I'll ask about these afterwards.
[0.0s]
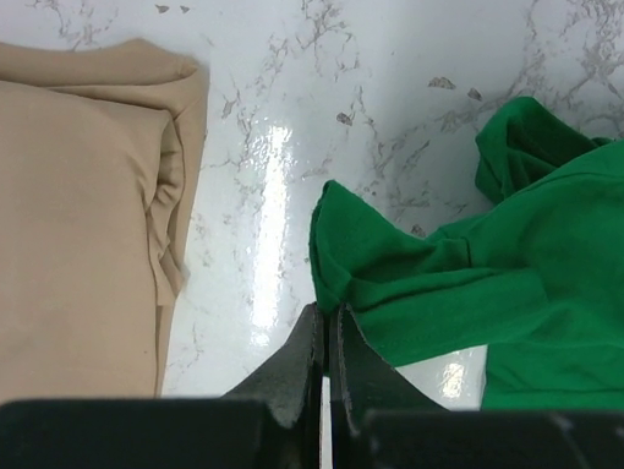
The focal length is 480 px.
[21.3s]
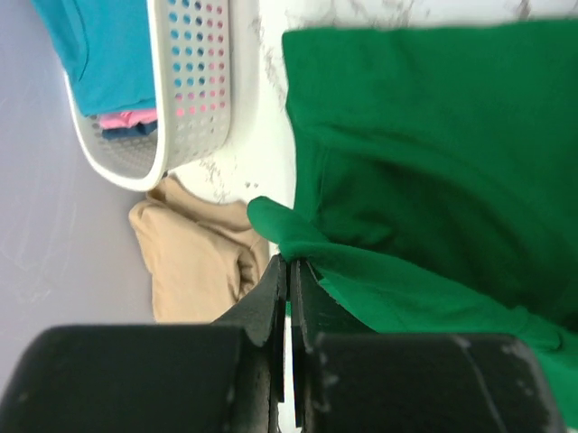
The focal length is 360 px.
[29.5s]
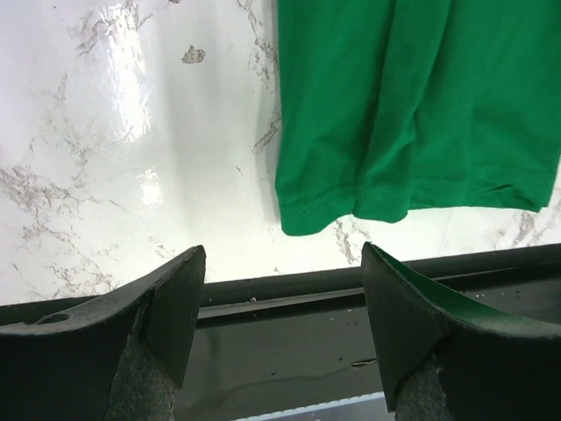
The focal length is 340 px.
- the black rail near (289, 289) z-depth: 0.248 m.
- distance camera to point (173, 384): 0.107 m.
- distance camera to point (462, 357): 0.065 m.
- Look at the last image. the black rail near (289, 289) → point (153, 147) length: 0.134 m.
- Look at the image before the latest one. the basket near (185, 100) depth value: 0.285 m.
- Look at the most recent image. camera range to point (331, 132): 0.193 m.
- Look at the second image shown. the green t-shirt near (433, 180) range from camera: 0.208 m.
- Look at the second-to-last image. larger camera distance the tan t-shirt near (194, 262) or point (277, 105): The tan t-shirt near (194, 262).
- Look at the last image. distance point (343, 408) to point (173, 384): 0.279 m.
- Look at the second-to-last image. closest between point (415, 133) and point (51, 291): Point (415, 133).
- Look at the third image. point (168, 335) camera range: 0.103 m.
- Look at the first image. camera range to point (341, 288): 0.156 m.
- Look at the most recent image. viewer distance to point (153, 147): 0.179 m.
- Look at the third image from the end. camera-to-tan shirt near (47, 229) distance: 0.302 m.
